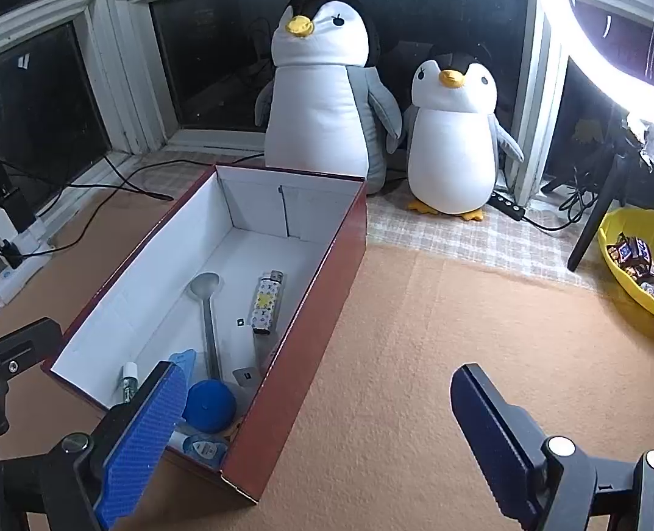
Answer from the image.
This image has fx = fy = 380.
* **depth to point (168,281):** 0.393 meters
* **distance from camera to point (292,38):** 0.395 meters
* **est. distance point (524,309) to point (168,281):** 0.396 meters
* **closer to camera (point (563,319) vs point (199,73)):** Point (563,319)
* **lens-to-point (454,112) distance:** 0.401 meters
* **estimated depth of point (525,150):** 0.454 meters
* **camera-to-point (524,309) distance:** 0.374 meters
